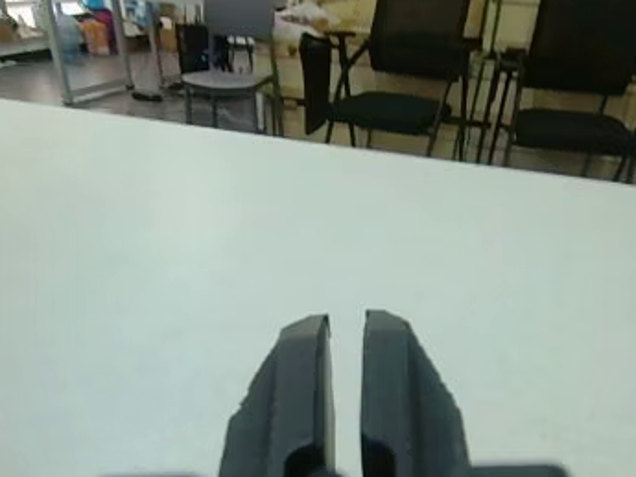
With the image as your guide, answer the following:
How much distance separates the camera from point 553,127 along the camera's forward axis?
7.427 feet

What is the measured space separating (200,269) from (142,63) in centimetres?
515.1

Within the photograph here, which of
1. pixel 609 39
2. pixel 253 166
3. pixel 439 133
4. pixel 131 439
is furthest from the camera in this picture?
pixel 439 133

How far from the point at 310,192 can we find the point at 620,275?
27.2 centimetres

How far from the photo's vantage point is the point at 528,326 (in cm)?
31.8

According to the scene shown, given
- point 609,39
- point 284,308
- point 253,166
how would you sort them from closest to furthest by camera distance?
point 284,308
point 253,166
point 609,39

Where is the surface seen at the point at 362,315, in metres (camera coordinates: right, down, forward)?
(0.026, 0.046, 0.326)

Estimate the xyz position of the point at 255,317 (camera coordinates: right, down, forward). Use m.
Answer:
(-0.037, 0.046, 0.322)

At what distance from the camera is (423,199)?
51.3 centimetres

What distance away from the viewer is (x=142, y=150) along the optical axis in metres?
0.639

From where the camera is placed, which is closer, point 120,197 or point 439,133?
point 120,197

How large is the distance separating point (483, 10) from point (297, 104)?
3.164 ft

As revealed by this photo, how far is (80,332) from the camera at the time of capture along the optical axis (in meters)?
0.302

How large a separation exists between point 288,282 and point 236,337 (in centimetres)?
7.1

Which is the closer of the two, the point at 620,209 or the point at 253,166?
the point at 620,209

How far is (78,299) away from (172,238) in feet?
0.333

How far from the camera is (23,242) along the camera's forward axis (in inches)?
16.18

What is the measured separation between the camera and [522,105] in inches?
100.49

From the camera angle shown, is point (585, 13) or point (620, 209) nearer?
point (620, 209)

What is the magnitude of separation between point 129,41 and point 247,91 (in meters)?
2.875

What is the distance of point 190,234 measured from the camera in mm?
434

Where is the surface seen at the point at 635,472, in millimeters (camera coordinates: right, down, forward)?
(134, 97, 211)

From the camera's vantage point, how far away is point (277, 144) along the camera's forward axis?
0.675m
